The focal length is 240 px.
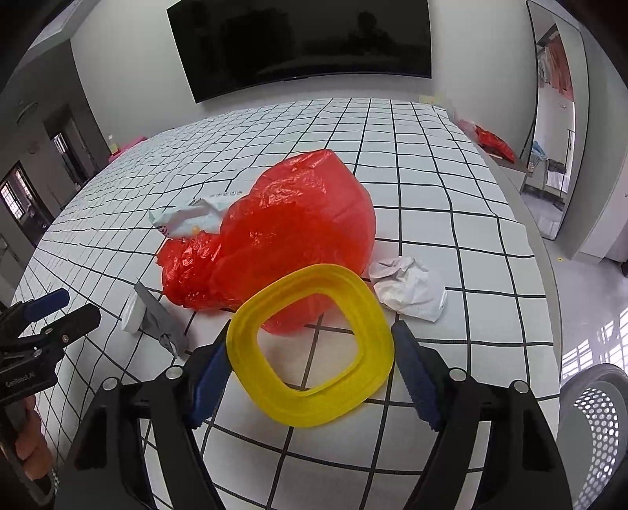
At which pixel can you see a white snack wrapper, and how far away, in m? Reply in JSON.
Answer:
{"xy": [188, 218], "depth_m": 0.159}

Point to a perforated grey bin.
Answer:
(597, 424)

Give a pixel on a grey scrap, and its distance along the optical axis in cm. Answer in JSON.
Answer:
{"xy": [161, 320], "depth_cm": 13.5}

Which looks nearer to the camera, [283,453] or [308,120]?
[283,453]

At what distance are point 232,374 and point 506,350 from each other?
0.172 metres

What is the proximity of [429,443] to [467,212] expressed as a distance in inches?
7.39

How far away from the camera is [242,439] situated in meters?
0.105

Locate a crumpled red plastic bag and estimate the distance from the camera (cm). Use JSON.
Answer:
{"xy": [283, 232], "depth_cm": 9.7}

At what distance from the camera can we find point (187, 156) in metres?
0.381

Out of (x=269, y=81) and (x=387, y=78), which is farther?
(x=269, y=81)

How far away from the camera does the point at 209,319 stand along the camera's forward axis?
0.157 m

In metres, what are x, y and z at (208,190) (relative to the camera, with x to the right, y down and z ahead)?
(-0.133, -0.097, 0.270)

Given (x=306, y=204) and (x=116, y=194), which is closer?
(x=306, y=204)

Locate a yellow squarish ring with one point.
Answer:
(310,349)

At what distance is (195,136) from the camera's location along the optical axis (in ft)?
1.554

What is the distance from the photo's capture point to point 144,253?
218mm

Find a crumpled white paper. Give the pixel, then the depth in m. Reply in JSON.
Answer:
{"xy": [410, 288], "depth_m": 0.126}

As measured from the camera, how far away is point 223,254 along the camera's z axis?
0.375 feet

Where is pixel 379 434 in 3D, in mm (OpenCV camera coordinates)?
(33, 85, 99)

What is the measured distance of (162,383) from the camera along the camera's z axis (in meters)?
0.064

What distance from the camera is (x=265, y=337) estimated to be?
0.144m

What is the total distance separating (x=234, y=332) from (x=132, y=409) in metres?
0.058

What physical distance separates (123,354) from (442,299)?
243 millimetres
